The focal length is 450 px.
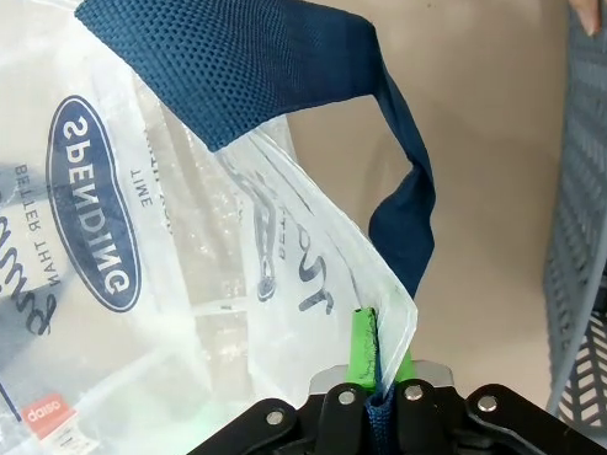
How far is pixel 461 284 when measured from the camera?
0.302 meters

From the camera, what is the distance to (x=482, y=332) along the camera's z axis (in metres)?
0.307

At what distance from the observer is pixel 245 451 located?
0.287 feet

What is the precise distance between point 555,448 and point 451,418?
2.7 centimetres

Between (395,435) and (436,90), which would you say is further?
(436,90)

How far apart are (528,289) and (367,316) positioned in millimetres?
203

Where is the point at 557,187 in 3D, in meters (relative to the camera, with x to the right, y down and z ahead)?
(0.162, -0.026, 0.256)

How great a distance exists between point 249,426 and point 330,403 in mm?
20

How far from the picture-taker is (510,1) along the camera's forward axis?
230 millimetres

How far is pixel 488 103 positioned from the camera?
257mm

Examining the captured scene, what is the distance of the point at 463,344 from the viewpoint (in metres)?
0.315

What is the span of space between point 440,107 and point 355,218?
98mm

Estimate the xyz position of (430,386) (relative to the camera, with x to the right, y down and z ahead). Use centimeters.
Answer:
(3.1, 3.9, 10.3)

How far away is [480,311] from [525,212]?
80 mm

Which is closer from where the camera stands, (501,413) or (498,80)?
(501,413)

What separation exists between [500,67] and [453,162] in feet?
0.227

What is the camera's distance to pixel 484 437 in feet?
0.290

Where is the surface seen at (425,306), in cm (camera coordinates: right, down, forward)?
(9.0, 5.8, 31.8)

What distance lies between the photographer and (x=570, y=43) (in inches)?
8.51

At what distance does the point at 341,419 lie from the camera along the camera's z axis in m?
0.093

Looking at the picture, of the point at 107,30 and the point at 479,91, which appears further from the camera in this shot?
the point at 479,91
